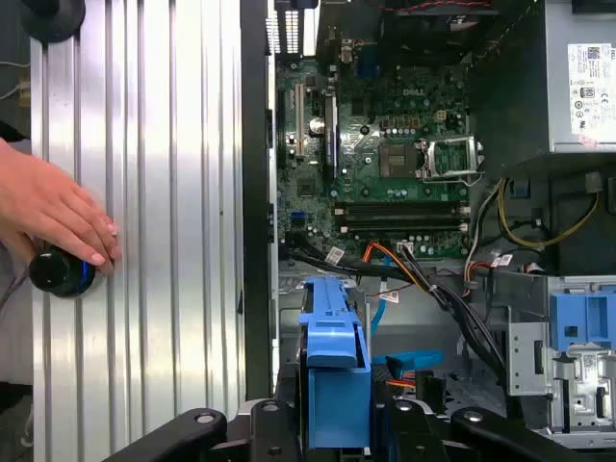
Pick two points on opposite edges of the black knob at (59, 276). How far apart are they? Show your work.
Real size ≈ 4.7 cm
Edges: (51, 293), (70, 255)
Size in pixels = √((70 − 51)² + (293 − 255)²) = 42 px
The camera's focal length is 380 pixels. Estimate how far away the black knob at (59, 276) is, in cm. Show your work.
Distance from the camera = focal length × real size ÷ size in pixels = 380 × 4.7 ÷ 42 = 42.5 cm
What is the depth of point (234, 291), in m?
0.474
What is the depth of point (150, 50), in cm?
47.8
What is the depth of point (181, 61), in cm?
47.9
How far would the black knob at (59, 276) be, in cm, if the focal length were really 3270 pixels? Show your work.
Distance from the camera = focal length × real size ÷ size in pixels = 3270 × 4.7 ÷ 42 = 365.9 cm
